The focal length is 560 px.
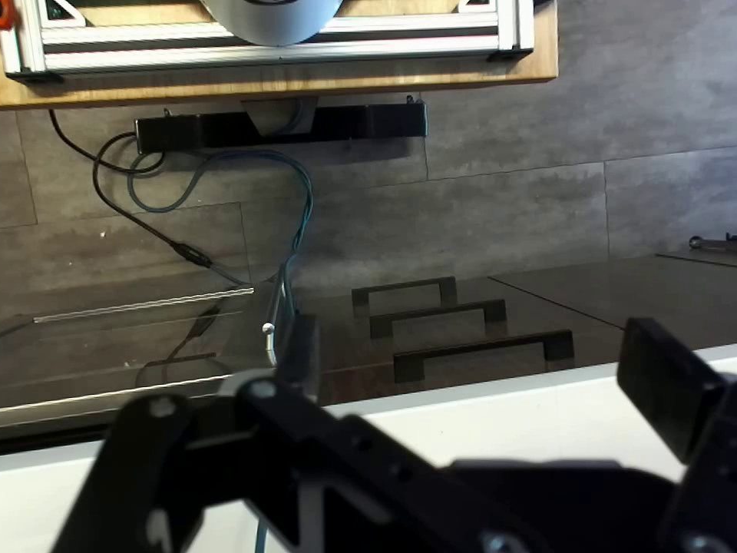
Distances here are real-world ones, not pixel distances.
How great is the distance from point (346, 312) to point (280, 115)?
422 millimetres

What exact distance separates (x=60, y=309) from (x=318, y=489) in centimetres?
139.5

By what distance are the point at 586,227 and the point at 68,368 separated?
118.3 centimetres

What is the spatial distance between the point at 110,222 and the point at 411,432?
3.326 ft

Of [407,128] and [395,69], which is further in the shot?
[407,128]

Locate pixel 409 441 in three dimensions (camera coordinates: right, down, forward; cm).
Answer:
(3.9, 15.8, 54.1)

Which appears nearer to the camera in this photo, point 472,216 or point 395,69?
point 395,69

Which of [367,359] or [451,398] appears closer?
[451,398]

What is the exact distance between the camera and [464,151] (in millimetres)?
1356

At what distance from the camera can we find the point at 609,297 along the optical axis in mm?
946

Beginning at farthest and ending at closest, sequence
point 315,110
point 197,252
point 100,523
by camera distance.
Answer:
point 197,252 → point 315,110 → point 100,523

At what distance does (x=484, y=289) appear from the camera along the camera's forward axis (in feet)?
3.785

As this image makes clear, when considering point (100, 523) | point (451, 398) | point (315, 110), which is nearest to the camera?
point (100, 523)

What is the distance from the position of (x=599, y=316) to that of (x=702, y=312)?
0.422 ft

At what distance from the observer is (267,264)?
1.337 m

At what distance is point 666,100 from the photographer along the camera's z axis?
1.392m

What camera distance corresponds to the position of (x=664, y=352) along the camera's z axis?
5.44 inches

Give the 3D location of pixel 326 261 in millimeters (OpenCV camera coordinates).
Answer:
(-101, -36, 1351)

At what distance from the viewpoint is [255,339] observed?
0.742 meters

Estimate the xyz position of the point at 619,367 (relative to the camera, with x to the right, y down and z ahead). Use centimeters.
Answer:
(7.2, 2.6, 16.3)

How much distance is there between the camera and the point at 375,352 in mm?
756

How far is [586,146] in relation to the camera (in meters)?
1.385

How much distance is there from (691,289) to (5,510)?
0.973 m
